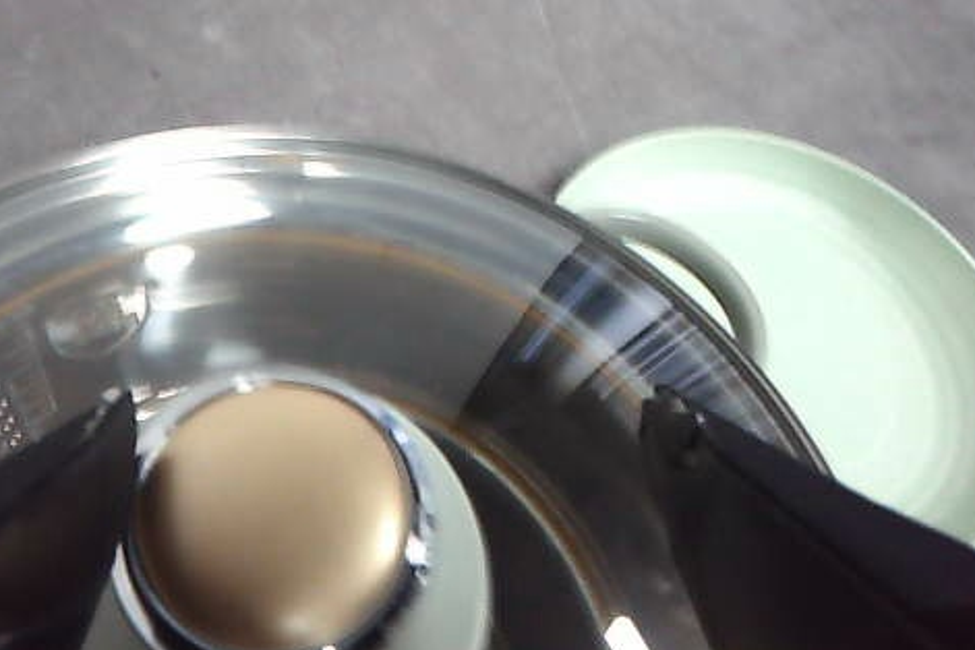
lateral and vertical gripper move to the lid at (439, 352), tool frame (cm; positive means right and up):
1.3, -4.5
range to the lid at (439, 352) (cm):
24.8
